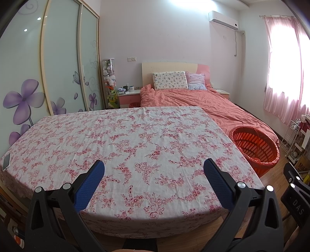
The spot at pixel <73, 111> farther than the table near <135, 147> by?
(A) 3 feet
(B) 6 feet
A
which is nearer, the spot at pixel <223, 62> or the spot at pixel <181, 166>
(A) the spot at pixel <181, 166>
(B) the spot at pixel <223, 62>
A
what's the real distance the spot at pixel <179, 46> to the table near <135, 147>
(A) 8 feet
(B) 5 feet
A
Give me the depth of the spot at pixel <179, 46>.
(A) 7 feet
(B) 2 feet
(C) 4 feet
A
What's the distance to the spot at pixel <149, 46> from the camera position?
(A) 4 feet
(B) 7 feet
B
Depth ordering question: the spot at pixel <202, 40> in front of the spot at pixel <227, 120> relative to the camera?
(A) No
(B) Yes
A
